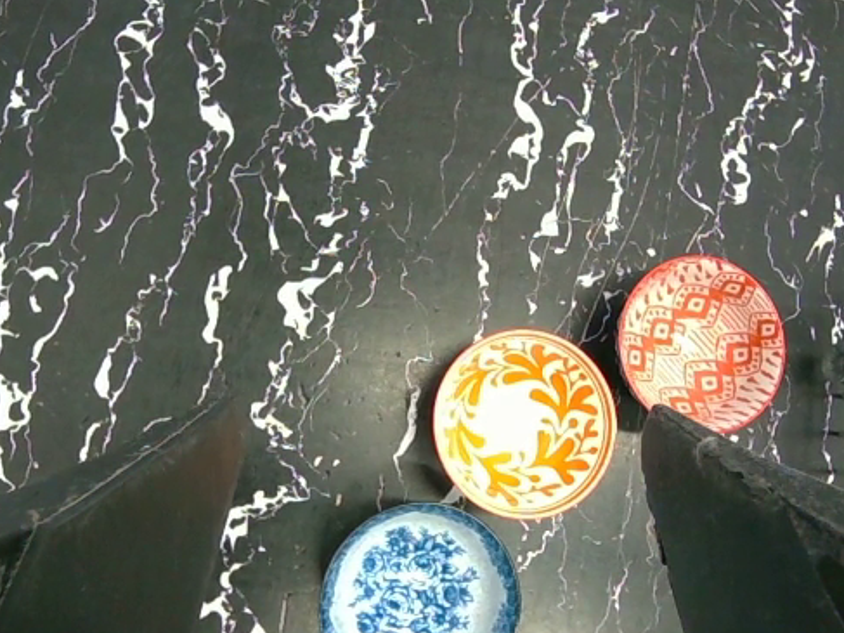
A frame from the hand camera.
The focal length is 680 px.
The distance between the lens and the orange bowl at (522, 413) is 457mm.
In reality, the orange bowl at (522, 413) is 113mm wide.
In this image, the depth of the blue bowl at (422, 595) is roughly 435mm.
